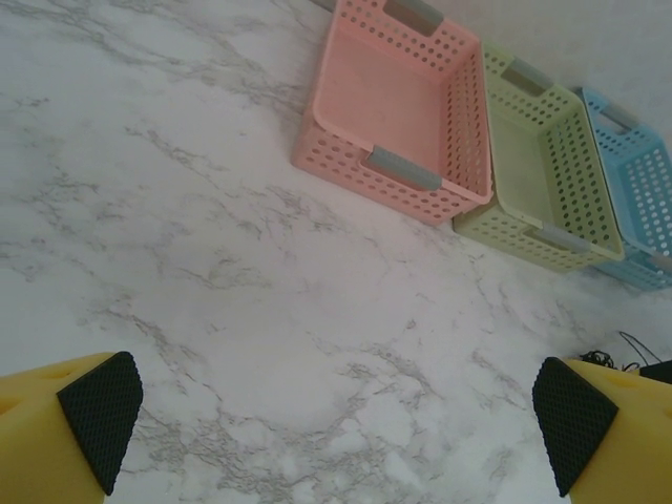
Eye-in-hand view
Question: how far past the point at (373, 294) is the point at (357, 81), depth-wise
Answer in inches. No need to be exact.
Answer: 5

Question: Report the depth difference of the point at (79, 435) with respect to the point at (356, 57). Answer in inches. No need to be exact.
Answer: -19

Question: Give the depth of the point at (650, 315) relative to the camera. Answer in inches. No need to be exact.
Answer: 25

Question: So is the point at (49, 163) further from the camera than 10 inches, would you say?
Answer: Yes.

